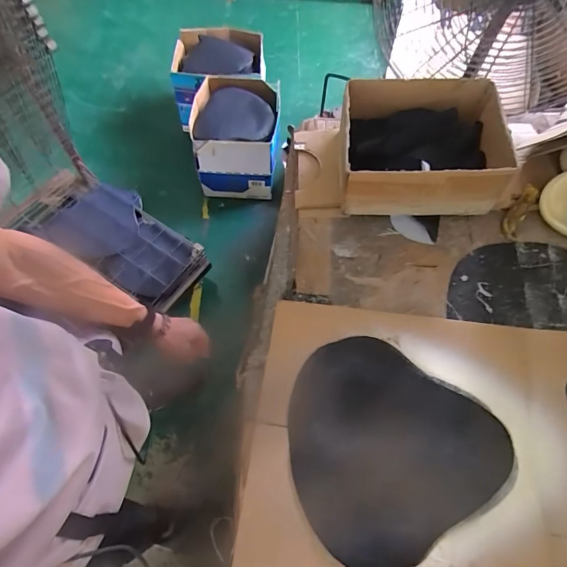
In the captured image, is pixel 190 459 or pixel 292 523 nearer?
pixel 292 523

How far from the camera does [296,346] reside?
743 mm

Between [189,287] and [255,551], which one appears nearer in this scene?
[255,551]

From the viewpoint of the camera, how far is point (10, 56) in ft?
3.535

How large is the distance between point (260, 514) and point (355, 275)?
0.475m

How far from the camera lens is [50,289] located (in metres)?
0.454

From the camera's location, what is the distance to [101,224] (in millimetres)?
1557

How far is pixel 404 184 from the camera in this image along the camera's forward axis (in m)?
0.735

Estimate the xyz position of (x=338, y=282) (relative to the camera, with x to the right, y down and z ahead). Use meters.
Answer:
(0.118, -0.002, 0.795)

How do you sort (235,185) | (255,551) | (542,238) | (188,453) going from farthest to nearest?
(235,185)
(188,453)
(542,238)
(255,551)

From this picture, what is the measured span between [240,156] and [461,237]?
3.618 feet

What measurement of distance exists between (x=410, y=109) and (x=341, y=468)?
814 millimetres

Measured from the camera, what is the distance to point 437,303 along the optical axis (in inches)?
30.20

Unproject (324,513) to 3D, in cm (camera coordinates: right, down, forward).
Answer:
(6.5, 37.0, 60.1)

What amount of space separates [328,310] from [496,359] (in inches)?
12.92

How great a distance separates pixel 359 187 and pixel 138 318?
0.484 m

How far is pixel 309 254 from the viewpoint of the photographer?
839mm

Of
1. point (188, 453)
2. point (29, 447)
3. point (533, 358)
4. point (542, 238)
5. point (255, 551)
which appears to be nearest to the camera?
point (29, 447)

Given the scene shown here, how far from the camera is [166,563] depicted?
1.271 m

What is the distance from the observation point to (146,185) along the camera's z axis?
1.984 m

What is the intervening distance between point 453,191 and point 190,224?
134.6 centimetres

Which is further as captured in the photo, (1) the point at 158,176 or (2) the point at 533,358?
(1) the point at 158,176

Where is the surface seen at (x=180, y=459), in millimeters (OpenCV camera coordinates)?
(-376, 644, 1365)
